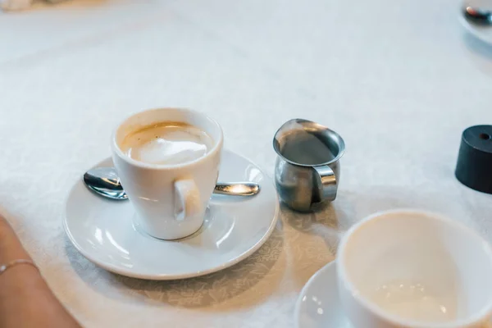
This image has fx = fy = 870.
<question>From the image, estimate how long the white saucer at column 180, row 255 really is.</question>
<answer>13.9 centimeters</answer>
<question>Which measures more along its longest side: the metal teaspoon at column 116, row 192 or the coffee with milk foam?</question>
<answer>the metal teaspoon</answer>
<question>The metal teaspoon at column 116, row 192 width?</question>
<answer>2.4 centimeters</answer>
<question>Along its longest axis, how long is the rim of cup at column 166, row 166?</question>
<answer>7.3 centimeters</answer>
